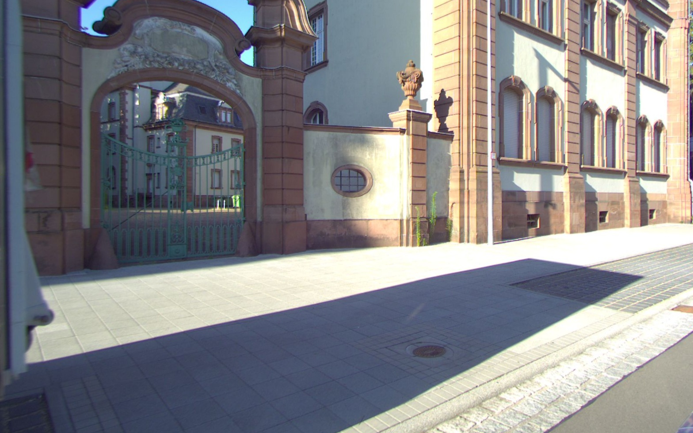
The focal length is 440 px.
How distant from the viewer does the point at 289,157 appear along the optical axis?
10.2 metres

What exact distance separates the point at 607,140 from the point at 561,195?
4.32 metres

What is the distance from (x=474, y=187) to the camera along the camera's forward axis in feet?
40.3

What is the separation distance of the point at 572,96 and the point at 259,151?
466 inches

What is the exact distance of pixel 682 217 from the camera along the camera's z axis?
21.7m

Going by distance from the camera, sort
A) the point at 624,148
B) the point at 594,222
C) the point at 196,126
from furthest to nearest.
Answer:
1. the point at 196,126
2. the point at 624,148
3. the point at 594,222

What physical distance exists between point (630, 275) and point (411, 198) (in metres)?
5.19

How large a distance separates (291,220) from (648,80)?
1923cm

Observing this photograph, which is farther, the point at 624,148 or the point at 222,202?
the point at 624,148

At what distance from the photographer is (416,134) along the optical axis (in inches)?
450

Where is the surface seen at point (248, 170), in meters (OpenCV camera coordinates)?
(-2.29, -1.03, 10.18)

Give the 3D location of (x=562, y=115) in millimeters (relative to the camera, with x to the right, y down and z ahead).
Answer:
(7686, -3468, 15336)

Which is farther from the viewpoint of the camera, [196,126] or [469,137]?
[196,126]

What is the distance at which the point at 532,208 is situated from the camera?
14307 millimetres

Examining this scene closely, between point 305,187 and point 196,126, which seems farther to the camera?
point 196,126

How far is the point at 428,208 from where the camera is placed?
1191 centimetres

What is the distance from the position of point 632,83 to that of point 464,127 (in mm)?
11562

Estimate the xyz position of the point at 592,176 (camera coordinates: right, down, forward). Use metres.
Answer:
(9.52, -1.50, 16.79)

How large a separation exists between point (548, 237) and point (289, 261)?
8527mm

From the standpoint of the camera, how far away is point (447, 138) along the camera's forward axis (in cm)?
1244

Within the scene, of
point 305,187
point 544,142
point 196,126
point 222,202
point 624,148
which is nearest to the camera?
point 222,202

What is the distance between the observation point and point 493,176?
12168mm

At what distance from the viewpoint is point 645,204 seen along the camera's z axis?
64.9 feet
